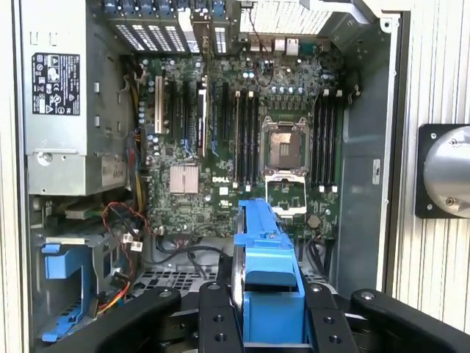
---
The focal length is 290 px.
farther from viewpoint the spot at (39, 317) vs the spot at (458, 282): spot at (458, 282)
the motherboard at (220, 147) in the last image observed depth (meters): 0.461
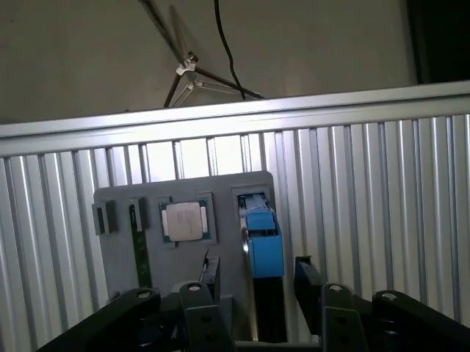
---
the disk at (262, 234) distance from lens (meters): 0.187
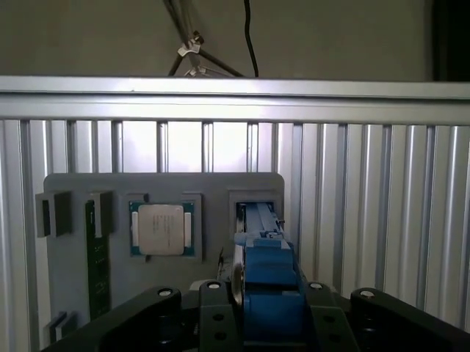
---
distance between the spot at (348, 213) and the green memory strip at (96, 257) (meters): 0.217
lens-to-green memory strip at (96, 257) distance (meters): 0.232
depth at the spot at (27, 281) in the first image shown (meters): 0.326
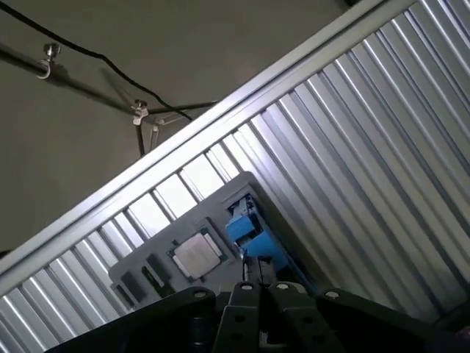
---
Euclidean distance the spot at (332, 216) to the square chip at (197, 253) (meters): 0.160
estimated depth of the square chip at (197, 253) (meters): 0.320
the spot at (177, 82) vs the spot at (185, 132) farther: spot at (177, 82)
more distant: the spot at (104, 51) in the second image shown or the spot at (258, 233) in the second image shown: spot at (104, 51) in the second image shown
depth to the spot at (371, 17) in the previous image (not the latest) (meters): 1.061
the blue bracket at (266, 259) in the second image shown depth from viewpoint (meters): 0.183
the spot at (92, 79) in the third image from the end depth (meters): 1.149
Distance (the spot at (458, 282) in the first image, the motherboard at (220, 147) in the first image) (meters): 0.486
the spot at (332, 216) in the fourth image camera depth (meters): 0.339
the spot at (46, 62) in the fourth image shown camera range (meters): 0.397
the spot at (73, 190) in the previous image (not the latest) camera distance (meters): 0.241
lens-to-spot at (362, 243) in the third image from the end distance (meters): 0.342
